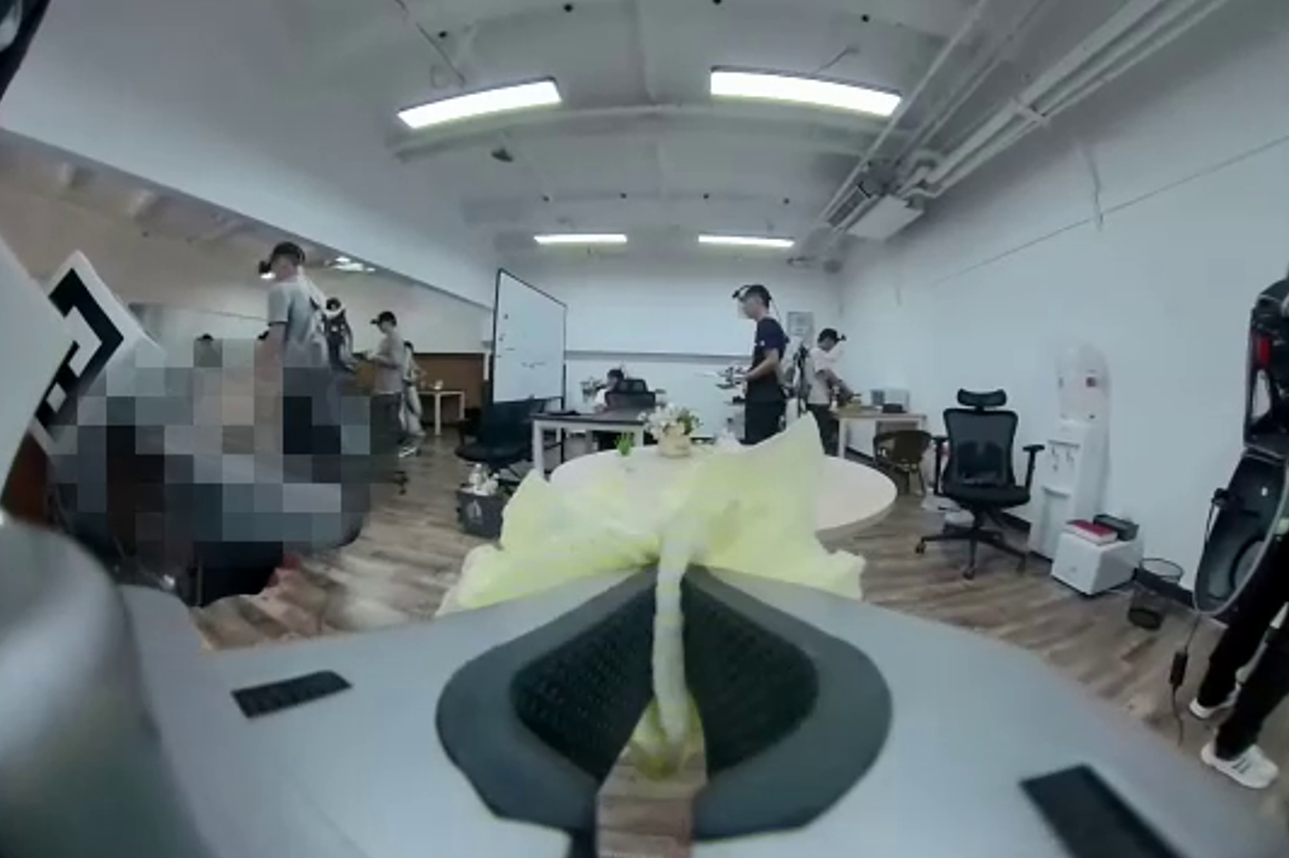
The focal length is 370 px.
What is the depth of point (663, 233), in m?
5.55
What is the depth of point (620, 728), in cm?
7.8
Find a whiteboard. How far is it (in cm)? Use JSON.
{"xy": [528, 317], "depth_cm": 279.7}
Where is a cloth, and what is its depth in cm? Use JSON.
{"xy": [738, 511], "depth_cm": 11.4}
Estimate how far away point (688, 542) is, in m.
0.10
